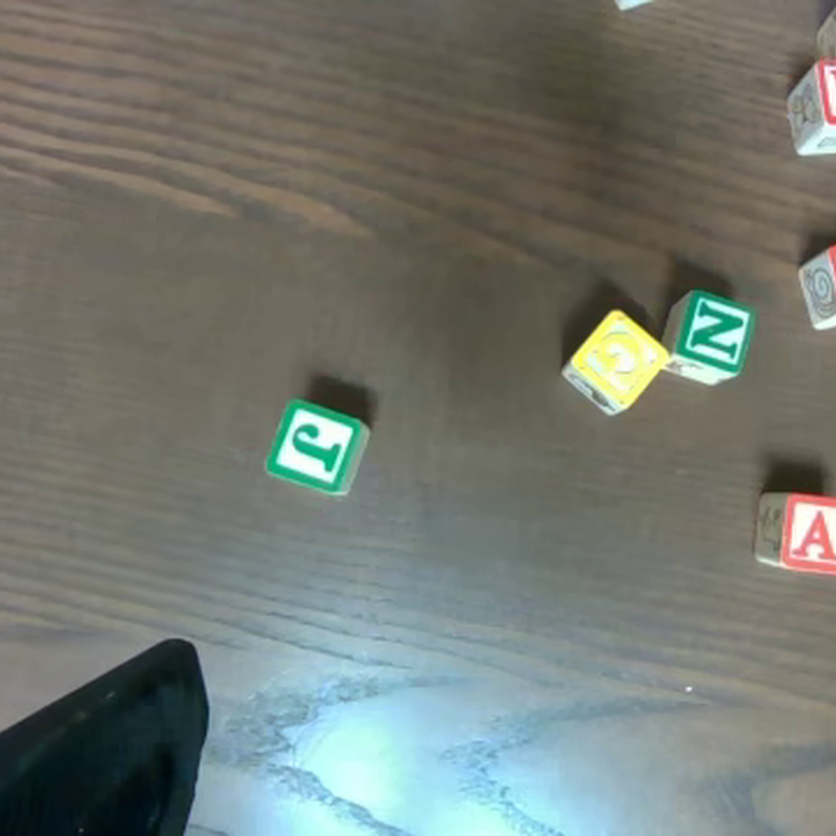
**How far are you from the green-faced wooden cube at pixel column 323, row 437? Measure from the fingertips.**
21 cm

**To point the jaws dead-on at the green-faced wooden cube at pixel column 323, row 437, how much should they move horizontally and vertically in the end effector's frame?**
left by 8 cm, down by 6 cm

